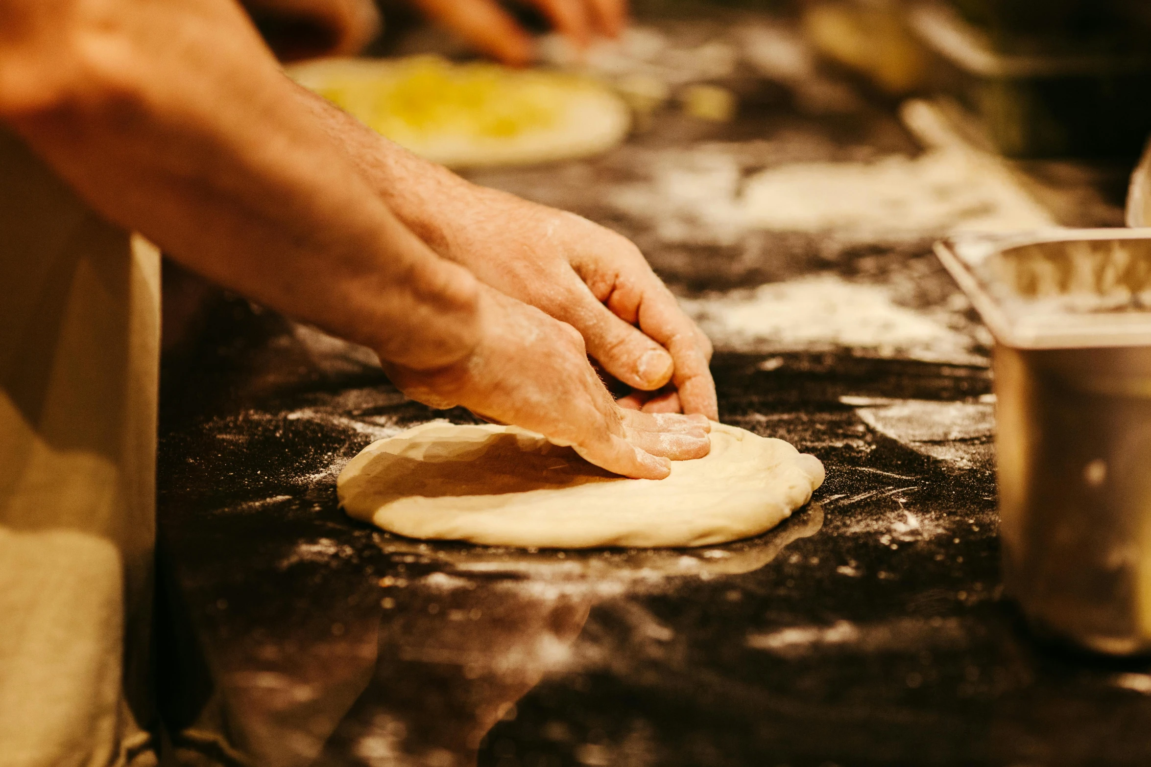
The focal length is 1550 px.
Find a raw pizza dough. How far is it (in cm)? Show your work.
Pixel: (571, 490)
Edge pixels: (336, 483), (809, 497)
Span in the image = √((809 − 336)² + (497 − 483)²) = 473 px
True span ≈ 24.5 cm
Depth = focal length × true span ÷ span in the image = 1550 × 24.5 ÷ 473 = 80.3 cm
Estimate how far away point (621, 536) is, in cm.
76.8
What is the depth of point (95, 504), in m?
0.76
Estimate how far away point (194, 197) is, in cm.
65.8
